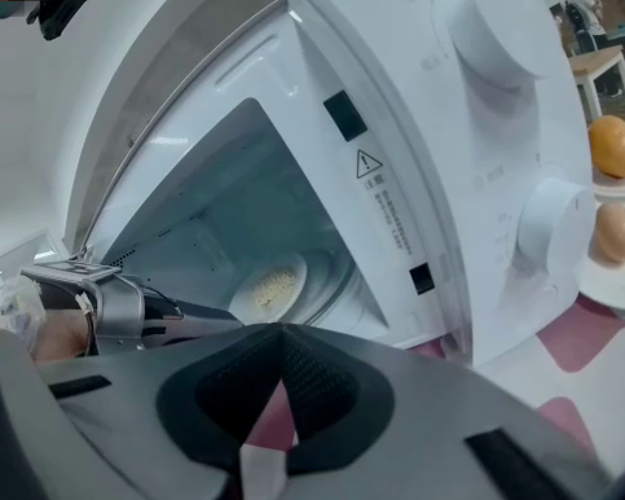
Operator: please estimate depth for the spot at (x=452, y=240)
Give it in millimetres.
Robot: about 74 mm
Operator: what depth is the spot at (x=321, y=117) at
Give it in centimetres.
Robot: about 7.9 cm
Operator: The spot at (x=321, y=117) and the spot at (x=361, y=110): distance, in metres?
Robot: about 0.019 m
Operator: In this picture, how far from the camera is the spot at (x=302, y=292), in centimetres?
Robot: about 24.7 cm
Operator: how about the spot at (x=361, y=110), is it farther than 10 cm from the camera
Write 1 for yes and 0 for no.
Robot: 0
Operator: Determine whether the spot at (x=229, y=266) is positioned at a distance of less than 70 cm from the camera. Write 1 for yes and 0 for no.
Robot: 1
